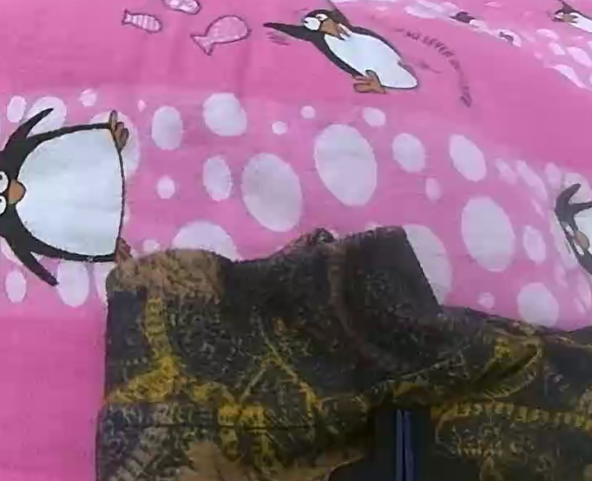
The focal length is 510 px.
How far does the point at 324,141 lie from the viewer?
0.142 metres

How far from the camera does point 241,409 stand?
99 mm

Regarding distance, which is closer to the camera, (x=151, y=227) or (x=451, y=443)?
(x=451, y=443)

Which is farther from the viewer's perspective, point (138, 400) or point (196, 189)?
point (196, 189)

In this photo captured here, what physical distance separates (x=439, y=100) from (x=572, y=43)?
0.166 metres

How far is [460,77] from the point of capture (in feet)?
0.560

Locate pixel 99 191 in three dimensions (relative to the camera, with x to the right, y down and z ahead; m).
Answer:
(-0.054, -0.014, 0.130)

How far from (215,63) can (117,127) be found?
0.117 ft

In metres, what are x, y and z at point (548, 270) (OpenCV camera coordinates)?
(0.078, 0.008, 0.142)

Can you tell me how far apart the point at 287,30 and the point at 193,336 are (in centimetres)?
10.6

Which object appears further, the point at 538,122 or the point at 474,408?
the point at 538,122

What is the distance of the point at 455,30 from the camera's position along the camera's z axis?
0.636 feet

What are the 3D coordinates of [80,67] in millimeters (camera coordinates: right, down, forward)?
(-69, -54, 142)

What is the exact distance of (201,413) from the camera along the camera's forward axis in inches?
3.89

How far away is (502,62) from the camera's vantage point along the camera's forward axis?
187 mm

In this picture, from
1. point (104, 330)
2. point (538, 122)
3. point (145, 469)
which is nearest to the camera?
point (145, 469)

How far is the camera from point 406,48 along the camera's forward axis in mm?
171

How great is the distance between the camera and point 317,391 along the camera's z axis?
103mm

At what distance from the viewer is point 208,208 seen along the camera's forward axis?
5.16 inches

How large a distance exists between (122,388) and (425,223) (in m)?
0.089

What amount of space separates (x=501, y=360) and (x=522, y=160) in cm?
8.3

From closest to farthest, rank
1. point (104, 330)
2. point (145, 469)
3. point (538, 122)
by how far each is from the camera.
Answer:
point (145, 469) < point (104, 330) < point (538, 122)

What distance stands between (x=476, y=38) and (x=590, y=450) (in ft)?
0.552
